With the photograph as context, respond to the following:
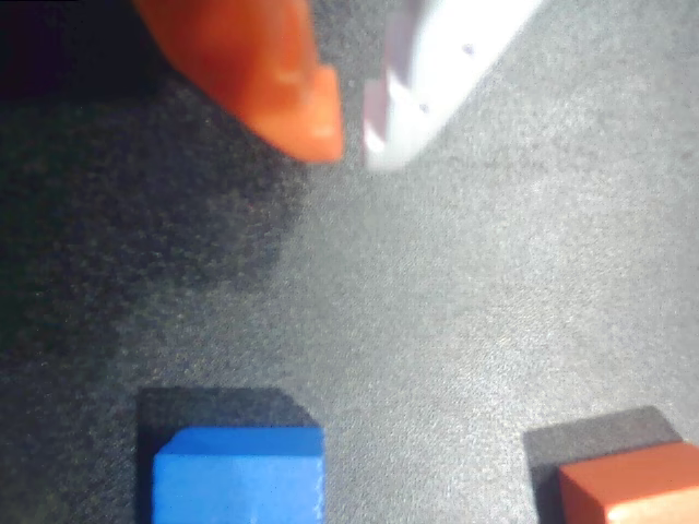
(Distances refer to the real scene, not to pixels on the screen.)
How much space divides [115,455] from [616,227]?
136 millimetres

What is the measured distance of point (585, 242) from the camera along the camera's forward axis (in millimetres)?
180

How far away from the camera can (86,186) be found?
0.551 feet

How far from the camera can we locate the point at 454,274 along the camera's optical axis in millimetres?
177

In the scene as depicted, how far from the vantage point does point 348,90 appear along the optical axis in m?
0.173

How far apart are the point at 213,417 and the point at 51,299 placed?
0.048m

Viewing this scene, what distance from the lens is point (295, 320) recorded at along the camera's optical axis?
0.566 feet

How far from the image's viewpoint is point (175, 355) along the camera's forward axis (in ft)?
0.554

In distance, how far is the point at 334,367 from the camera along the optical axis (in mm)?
173

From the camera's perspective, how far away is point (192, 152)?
171 millimetres

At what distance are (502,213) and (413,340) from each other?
3.9 cm

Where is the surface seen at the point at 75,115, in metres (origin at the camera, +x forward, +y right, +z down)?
(0.168, -0.072, -0.035)

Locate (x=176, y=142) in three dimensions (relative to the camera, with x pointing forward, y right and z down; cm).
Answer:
(17.1, -4.8, -2.8)

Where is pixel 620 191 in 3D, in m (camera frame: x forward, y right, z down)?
(0.181, 0.063, -0.018)

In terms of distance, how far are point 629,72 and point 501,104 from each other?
0.036m

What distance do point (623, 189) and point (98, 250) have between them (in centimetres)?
13.1

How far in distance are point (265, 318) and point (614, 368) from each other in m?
0.089

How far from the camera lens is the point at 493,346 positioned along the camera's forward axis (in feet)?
0.582
